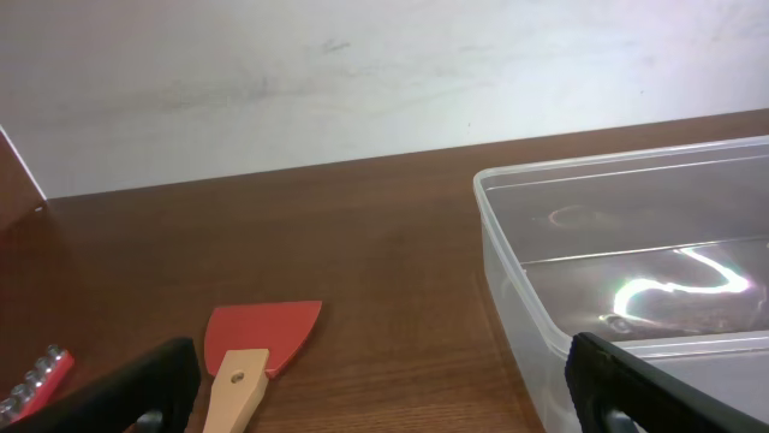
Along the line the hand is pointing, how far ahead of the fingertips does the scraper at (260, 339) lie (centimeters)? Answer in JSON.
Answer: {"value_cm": 16.1}
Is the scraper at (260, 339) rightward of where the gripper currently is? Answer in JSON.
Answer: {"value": false}
